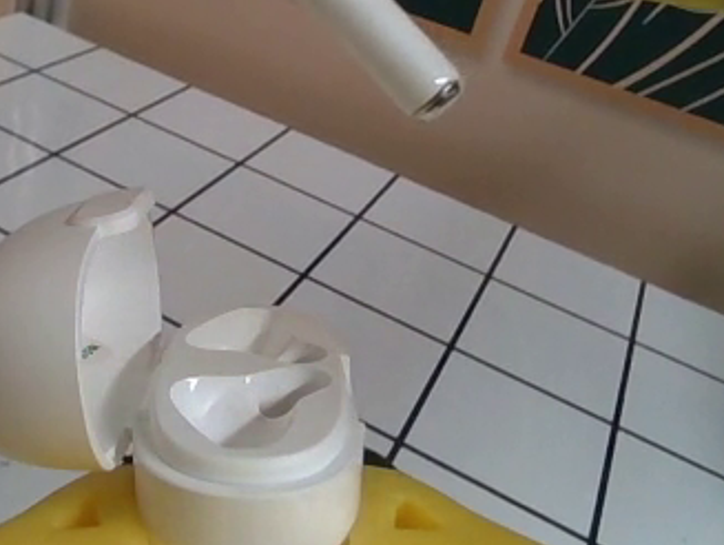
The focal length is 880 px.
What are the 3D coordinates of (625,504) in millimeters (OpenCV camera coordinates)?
(131, 117, 480)

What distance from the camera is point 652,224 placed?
2.440ft

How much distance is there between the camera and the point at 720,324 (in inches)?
26.40

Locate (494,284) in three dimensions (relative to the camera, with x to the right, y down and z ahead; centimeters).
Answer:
(8.9, 0.7, 62.5)

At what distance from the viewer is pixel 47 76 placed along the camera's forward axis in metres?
0.69

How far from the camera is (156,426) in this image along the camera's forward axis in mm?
77

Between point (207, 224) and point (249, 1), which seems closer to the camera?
point (207, 224)

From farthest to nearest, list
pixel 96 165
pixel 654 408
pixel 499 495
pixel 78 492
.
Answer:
1. pixel 96 165
2. pixel 654 408
3. pixel 499 495
4. pixel 78 492

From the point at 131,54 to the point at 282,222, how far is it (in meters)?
0.33

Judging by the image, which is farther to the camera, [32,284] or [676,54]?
[676,54]

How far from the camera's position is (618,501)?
18.90 inches

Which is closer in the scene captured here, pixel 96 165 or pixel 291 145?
pixel 96 165

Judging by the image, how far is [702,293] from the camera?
75.5 cm

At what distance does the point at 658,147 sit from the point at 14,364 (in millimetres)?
694

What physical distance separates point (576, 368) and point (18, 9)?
613mm

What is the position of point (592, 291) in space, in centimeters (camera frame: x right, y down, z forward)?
(16.0, 1.2, 65.6)

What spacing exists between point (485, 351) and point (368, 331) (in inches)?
2.93

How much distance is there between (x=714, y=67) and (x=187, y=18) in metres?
0.44

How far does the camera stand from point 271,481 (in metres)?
0.07

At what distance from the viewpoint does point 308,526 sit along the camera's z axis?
0.08m

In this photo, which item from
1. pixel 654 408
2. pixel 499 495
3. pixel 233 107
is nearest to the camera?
pixel 499 495

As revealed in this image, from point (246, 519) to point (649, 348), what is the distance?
0.57 meters

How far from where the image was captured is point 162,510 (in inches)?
2.95
